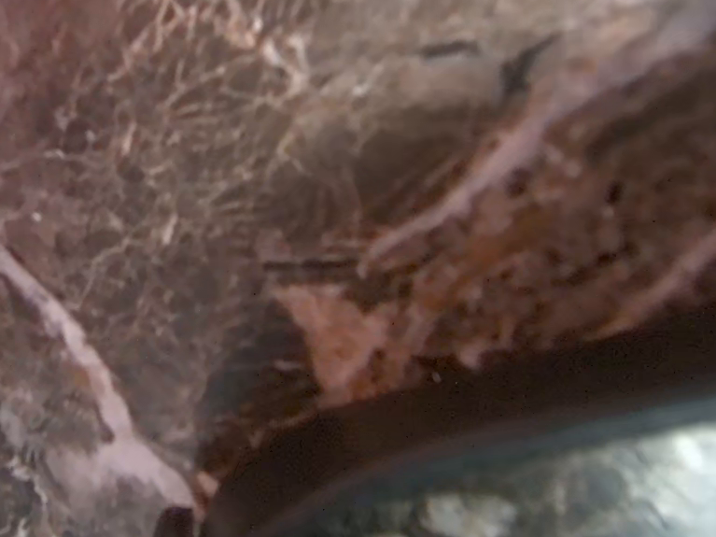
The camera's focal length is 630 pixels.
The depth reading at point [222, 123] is 7.9 centimeters.
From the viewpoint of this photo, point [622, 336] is 7.8 centimeters away.
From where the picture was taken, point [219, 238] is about 8.5 centimeters away.
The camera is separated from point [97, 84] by 7.9 centimeters.
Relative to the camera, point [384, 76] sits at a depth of 7.4 centimeters.
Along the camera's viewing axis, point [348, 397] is 9.0 centimeters out.
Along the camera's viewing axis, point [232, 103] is 7.8 centimeters out.
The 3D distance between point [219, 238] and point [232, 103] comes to 1.8 centimeters.
